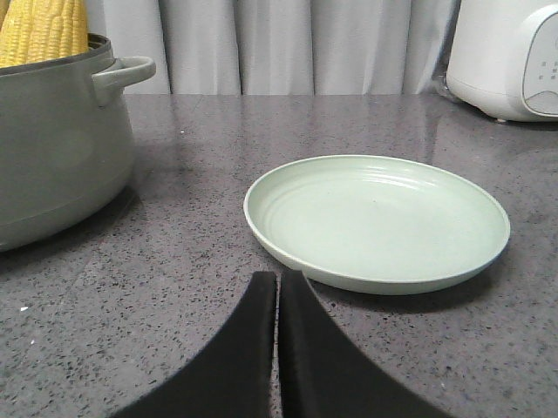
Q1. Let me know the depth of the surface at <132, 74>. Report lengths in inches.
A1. 13.1 in.

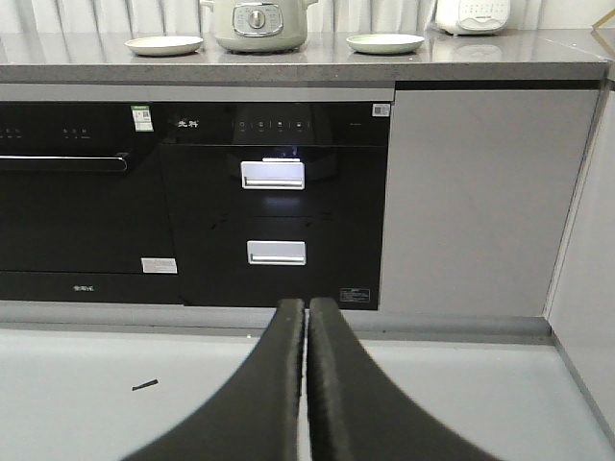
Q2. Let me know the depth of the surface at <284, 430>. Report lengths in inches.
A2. 2.5 in.

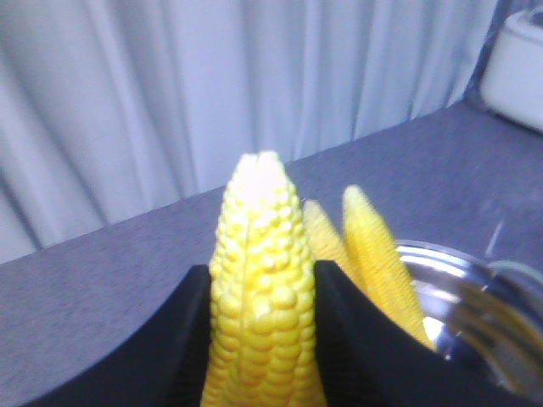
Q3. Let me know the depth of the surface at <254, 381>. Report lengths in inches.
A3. 3.7 in.

